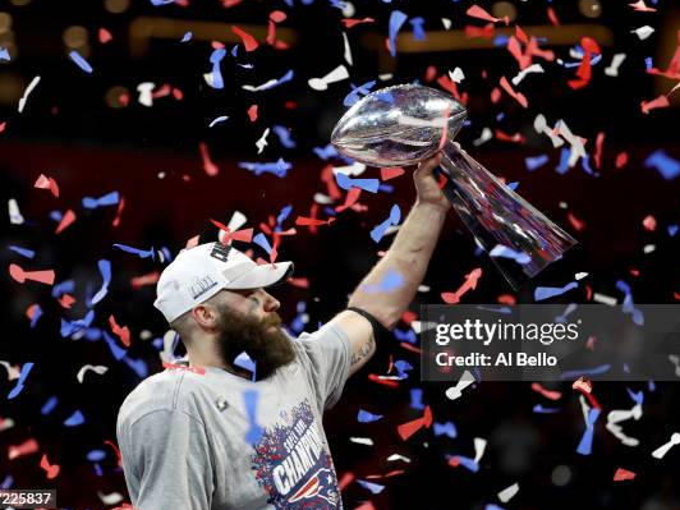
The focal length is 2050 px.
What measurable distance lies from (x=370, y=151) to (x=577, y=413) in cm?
331

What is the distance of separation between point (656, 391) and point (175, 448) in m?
3.85

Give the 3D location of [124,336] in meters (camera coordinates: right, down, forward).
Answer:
(-0.81, 0.31, 7.70)

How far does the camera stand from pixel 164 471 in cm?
384

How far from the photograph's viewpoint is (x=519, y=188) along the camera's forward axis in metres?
7.93

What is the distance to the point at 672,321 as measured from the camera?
291 inches

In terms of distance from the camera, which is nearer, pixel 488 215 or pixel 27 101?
pixel 488 215

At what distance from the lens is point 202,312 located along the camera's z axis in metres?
4.43

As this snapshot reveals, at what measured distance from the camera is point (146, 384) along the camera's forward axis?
13.4 feet

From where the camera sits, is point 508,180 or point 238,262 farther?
point 508,180

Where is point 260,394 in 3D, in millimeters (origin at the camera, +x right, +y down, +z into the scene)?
(-167, 291, 4286)

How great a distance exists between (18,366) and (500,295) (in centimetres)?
183

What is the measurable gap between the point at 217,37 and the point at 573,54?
1455 mm

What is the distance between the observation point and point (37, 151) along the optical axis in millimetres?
8030

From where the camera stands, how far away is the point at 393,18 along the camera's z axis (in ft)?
26.6

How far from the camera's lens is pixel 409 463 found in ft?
25.0

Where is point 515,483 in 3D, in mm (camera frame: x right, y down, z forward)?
(647, 843, 7547)

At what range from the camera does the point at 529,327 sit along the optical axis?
7.32m

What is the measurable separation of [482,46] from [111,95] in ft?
4.91

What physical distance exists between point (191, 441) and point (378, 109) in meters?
0.91

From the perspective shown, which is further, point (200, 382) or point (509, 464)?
point (509, 464)
